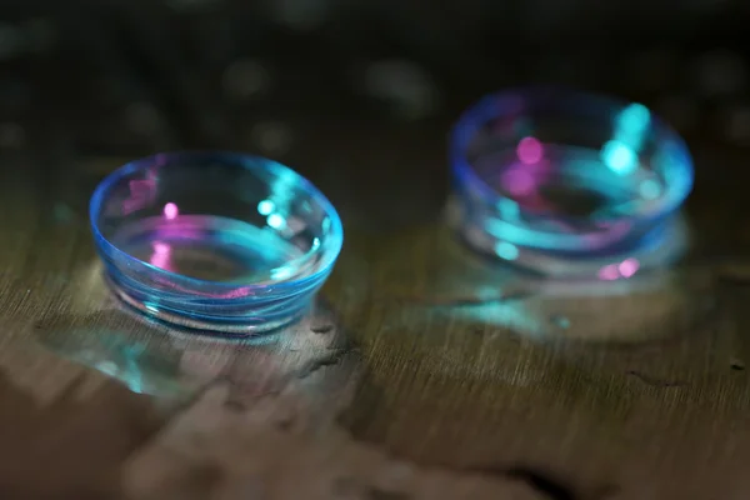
Depth estimate for the transparent lens dome near <566, 179>, please. (in mm)
Close to 88 mm.
What is the Euclidean distance between the transparent lens dome near <566, 179> and the point at <173, 193>? (in mm)
About 25 mm apart.
Please tell me the depth of the blue contact lens near <215, 240> as seen from the camera. (in mm)
It's 78 mm away.
Would you say the point at <171, 99> sits under 50 mm away from the camera? Yes or no?
No
